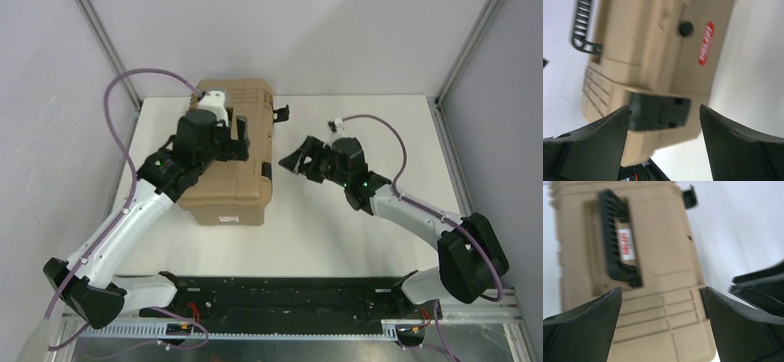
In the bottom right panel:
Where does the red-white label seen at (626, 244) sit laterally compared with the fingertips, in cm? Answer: 6.8 centimeters to the left
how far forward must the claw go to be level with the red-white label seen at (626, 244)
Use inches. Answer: Roughly 5.2 inches
